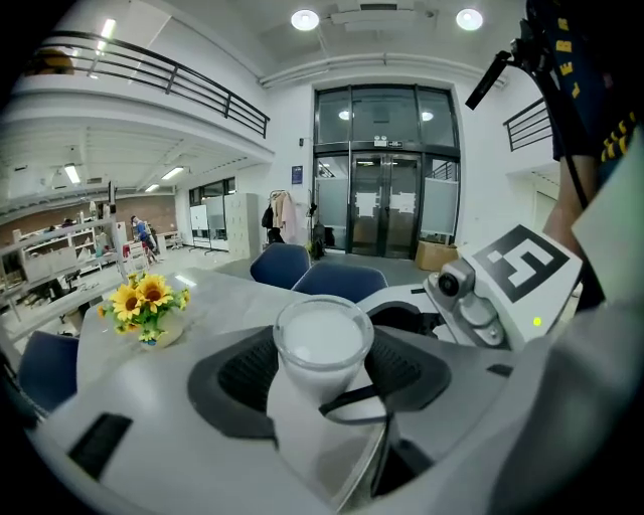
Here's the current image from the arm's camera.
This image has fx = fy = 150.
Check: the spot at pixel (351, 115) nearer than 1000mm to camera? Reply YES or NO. NO
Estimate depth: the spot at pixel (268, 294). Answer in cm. About 53.1cm from the camera.
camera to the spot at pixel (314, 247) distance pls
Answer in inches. The depth is 132.5in.
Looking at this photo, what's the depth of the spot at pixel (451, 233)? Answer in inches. 117.6in.
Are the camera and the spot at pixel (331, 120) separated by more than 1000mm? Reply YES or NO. YES
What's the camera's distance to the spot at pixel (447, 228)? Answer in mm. About 3004mm.
